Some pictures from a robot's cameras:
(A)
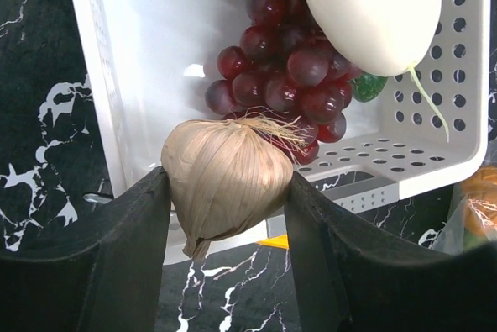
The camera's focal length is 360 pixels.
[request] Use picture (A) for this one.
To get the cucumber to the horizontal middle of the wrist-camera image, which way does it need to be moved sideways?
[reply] left
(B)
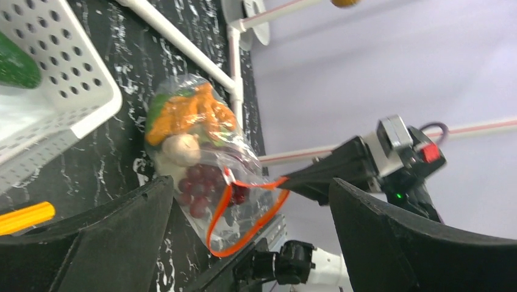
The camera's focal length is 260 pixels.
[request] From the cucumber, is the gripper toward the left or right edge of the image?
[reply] right
